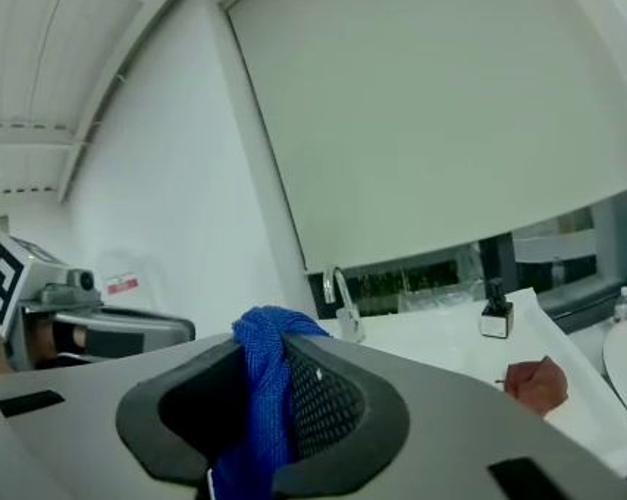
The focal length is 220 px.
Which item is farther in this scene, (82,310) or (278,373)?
(82,310)

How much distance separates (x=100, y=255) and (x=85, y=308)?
1.468 meters

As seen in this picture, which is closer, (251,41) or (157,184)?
(251,41)

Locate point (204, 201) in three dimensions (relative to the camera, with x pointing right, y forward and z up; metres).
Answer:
(-0.476, 0.882, 0.212)

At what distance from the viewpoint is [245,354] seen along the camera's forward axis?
0.089 m

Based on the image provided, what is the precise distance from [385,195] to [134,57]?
192.3cm

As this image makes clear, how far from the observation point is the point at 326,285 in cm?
52.9

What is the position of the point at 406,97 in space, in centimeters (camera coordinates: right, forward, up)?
(34.3, 66.1, 50.8)

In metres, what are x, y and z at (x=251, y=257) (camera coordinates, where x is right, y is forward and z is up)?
(-0.237, 0.839, -0.031)

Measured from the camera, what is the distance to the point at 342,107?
742 mm

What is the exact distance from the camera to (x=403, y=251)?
0.781 m

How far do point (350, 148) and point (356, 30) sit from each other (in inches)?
19.60

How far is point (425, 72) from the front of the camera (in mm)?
613

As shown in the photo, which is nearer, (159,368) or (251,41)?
(159,368)

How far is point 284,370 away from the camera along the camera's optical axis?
3.76 inches

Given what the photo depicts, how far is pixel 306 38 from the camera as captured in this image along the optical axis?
709mm

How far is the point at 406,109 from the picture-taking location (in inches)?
26.43

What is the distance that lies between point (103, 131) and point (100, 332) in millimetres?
2289

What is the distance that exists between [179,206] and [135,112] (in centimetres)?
84.6

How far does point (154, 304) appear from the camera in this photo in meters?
1.260

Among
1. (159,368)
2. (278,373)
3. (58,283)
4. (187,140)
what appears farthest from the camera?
(187,140)

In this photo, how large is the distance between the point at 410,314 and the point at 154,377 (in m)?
0.688

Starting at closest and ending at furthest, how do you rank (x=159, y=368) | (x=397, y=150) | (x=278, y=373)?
(x=159, y=368), (x=278, y=373), (x=397, y=150)
